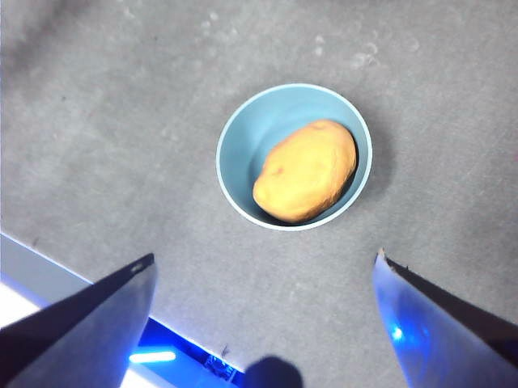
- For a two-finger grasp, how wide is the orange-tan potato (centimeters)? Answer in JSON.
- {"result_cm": 6.4}
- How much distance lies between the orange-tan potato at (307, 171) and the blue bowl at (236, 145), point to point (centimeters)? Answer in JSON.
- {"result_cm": 7.2}
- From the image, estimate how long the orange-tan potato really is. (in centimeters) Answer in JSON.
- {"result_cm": 9.1}
